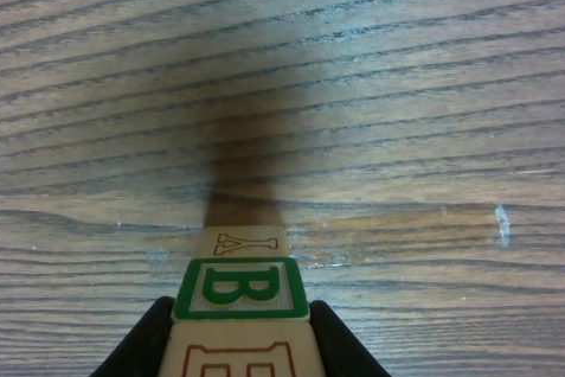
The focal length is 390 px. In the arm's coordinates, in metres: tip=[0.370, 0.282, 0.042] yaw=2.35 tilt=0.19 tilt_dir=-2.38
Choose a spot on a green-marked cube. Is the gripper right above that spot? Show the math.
Green-marked cube: at (248, 287)
Going straight down, the gripper lands at: (253, 243)
Error right in the image ≈ -0.001 m
Error up in the image ≈ 0.009 m (as if seen from straight overhead; perspective puts the point's pixel below the landing spot)
Image right, in the arm's axes = (cos(yaw), sin(yaw)) = (cos(2.35), sin(2.35)) = (-0.703, 0.711)
Image up, in the arm's axes = (-sin(yaw), cos(yaw)) = (-0.711, -0.703)
Move = error right * image right + error up * image up = -0.001 * (-0.703, 0.711) + 0.009 * (-0.711, -0.703) = (-0.006, -0.007) m
Goal = tip + move = (0.370, 0.282) + (-0.006, -0.007) = (0.364, 0.275) m
Distance to move = sqrt((-0.006)^2 + (-0.007)^2) = 0.009 m
Lined up (within 0.02 m)? 0.009 < 0.02, so yes
